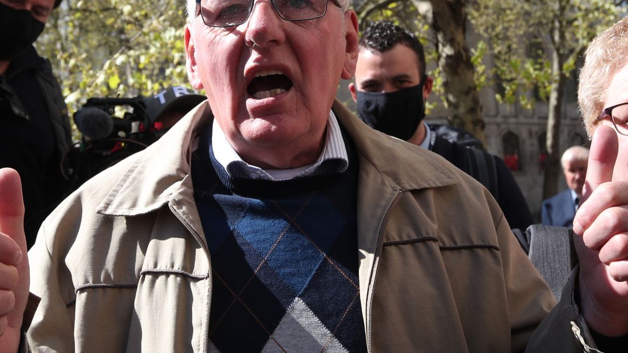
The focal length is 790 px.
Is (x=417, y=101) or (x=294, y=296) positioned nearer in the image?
(x=294, y=296)

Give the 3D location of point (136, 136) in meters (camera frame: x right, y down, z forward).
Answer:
(-0.76, -0.17, 3.39)

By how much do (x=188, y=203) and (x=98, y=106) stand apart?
1.84 m

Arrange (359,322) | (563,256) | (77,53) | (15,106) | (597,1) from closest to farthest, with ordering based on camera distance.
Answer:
1. (359,322)
2. (563,256)
3. (15,106)
4. (77,53)
5. (597,1)

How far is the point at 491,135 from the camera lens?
107 ft

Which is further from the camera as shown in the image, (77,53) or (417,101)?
(77,53)

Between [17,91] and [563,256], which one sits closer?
[563,256]

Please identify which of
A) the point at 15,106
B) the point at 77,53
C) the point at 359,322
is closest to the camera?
the point at 359,322

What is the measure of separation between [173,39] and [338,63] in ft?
21.5

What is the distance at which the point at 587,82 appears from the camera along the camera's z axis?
7.30 feet

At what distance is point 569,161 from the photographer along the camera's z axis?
6.43 meters

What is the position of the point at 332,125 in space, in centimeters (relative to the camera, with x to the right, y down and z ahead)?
(5, -13, 203)

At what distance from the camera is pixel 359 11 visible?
974 cm

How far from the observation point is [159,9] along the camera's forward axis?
1064 cm

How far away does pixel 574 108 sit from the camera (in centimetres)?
3391

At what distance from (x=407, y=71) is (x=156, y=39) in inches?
222

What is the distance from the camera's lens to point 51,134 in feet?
11.6

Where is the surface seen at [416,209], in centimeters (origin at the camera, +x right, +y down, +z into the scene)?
(23, 7, 180)

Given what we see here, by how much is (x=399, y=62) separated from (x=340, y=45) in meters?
1.84

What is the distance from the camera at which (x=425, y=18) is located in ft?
27.9

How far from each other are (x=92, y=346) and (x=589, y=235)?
3.31 ft

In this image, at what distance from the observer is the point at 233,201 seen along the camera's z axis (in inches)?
72.0

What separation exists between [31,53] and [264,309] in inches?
97.3
